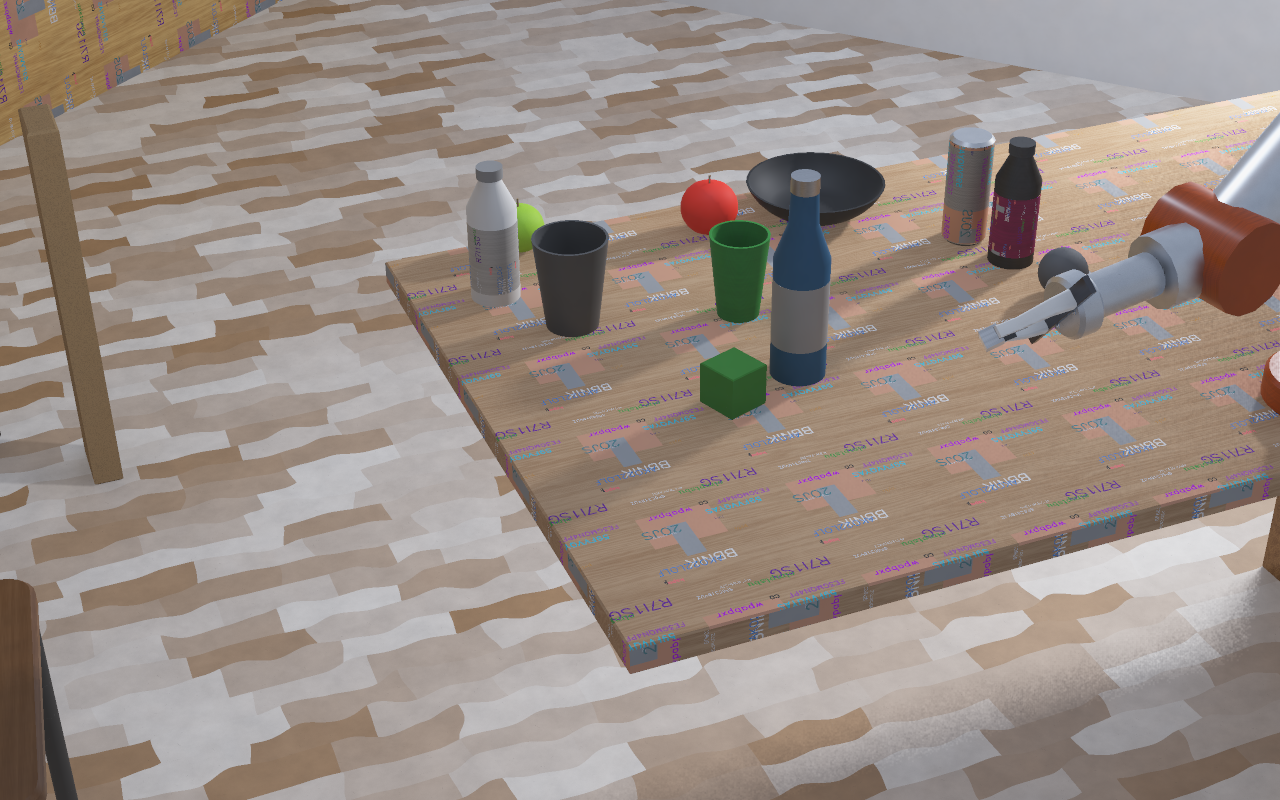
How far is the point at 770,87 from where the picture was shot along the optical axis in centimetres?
492.9

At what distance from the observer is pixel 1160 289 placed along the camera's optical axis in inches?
66.64

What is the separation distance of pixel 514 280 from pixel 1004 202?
56.9 cm

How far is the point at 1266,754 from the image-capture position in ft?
9.223

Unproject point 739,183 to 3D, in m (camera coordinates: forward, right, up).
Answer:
(4.451, 0.233, 0.507)

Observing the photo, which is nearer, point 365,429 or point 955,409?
point 955,409

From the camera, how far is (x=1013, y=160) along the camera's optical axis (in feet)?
7.107

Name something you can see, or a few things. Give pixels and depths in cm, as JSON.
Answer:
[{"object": "cup", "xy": [571, 274], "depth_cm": 204.5}]

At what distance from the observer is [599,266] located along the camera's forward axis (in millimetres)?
2058

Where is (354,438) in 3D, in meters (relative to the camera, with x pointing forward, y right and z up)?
(3.546, -0.533, -0.072)

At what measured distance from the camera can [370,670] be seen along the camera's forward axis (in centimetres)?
298.7

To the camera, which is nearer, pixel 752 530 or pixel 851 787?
pixel 752 530

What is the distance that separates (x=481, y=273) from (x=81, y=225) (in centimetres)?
242.6

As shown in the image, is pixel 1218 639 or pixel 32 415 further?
pixel 32 415

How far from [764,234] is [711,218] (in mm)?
173

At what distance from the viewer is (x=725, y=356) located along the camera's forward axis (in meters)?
1.967

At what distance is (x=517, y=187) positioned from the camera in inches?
174.86

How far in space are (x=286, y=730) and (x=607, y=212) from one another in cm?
178.7
